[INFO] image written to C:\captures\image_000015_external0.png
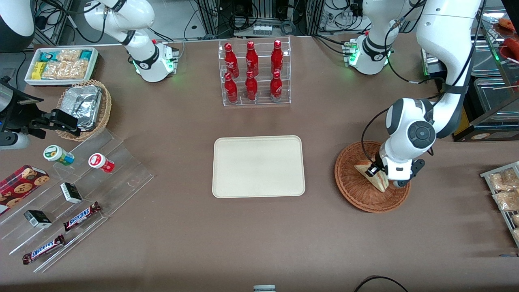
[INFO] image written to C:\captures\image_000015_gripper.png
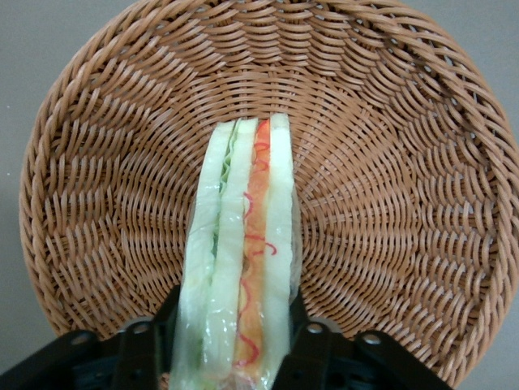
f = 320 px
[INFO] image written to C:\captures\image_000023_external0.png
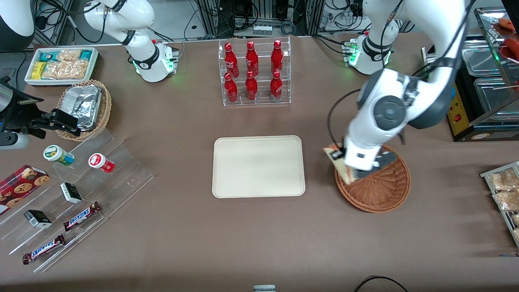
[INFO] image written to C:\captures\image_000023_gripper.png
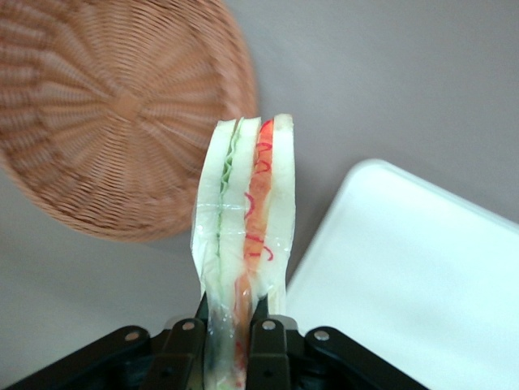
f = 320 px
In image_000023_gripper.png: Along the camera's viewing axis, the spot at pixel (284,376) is 3 inches out.
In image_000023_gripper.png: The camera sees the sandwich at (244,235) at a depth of 6 inches.
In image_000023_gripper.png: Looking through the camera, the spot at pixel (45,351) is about 18 inches away.
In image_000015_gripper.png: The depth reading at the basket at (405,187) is 8 inches.
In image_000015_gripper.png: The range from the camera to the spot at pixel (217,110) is 8 inches.
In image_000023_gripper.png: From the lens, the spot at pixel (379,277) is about 16 inches away.
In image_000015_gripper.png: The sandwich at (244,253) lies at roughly 6 inches from the camera.
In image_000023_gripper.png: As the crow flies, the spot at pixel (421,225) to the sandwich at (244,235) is 12 inches.
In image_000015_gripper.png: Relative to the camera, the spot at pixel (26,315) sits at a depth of 10 inches.
